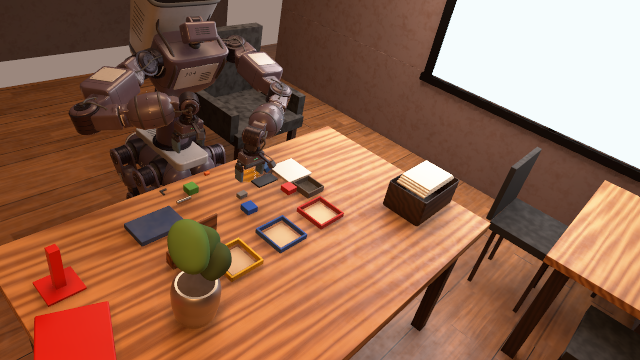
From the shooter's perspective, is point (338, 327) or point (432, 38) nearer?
point (338, 327)

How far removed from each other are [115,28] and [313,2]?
205.8 centimetres

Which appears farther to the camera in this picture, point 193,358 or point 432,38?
point 432,38

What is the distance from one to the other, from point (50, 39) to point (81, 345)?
3.934 metres

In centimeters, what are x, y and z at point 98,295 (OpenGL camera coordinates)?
(-66.7, -34.8, -136.9)

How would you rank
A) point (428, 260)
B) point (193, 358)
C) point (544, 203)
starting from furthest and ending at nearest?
point (544, 203)
point (428, 260)
point (193, 358)

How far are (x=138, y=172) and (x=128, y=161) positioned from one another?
20.4cm

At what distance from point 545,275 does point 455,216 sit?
1346 mm

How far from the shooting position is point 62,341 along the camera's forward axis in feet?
3.995

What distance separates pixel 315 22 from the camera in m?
4.252

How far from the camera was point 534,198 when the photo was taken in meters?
3.381

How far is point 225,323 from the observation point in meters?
1.367

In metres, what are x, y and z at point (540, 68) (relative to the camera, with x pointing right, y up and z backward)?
(1.471, 0.744, -3.032)

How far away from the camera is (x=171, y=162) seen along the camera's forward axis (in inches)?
88.98

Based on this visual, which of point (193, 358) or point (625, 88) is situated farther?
point (625, 88)

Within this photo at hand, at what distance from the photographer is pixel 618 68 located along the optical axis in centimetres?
273.9

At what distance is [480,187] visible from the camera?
3.651m

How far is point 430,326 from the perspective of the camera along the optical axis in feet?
8.023

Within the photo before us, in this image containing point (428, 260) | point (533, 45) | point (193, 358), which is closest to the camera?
point (193, 358)

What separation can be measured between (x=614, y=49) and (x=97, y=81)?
2818 mm

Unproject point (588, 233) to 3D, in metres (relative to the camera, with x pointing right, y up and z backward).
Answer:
(1.309, -0.261, -2.217)

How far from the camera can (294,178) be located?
202.5 centimetres

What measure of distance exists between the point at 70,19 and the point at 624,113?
4583 mm
